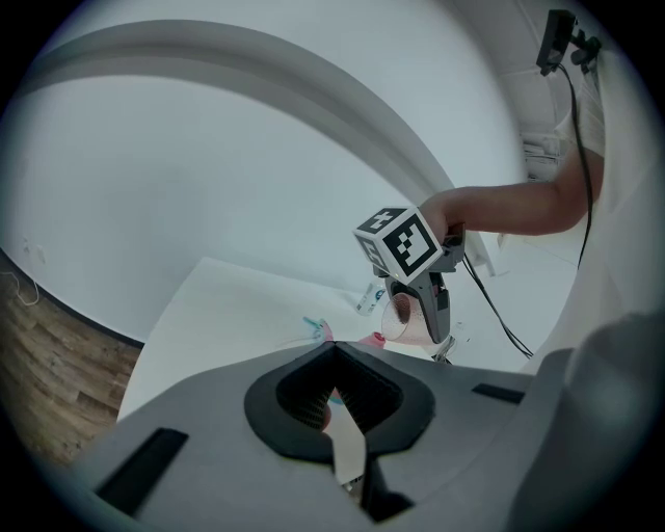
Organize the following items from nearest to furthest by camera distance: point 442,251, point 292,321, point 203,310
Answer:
1. point 442,251
2. point 203,310
3. point 292,321

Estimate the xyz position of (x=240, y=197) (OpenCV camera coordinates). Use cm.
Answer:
(-32.9, -24.0, 47.7)

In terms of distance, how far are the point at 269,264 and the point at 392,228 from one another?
563 millimetres

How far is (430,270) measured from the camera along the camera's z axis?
0.549 feet

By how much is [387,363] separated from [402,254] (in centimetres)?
11.4

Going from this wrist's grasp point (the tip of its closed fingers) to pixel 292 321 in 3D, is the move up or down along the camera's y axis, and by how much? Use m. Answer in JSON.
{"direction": "down", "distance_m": 0.095}

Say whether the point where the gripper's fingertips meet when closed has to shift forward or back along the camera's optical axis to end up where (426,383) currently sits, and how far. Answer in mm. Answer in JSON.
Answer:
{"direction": "back", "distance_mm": 59}

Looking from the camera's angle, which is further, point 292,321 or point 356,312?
point 356,312

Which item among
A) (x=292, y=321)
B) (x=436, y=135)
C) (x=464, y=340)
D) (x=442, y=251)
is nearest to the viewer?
(x=442, y=251)

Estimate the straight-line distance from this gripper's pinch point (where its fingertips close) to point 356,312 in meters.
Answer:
0.53

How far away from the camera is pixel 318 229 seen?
63.4 cm

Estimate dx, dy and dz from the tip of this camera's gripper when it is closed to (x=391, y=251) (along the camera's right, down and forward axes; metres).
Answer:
(0.050, -0.068, 0.046)

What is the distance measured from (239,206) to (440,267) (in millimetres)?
602

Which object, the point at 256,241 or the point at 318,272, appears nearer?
the point at 256,241

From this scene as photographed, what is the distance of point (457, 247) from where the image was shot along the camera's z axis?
0.17 metres

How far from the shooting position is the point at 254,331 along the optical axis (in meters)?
0.31

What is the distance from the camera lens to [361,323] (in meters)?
0.55

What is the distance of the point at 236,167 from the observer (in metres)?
0.43

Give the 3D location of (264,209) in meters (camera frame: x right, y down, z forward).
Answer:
(-0.255, -0.208, 0.524)

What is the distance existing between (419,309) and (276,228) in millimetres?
541

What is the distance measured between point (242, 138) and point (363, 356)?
26.11 inches

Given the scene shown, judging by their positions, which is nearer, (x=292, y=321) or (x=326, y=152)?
(x=292, y=321)

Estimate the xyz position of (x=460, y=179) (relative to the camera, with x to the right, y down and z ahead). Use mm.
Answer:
(662, -460, 633)

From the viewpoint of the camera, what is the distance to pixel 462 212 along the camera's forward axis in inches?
6.94

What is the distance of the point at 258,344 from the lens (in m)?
0.29

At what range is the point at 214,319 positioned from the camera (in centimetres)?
28.1

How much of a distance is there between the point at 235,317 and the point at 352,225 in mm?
567
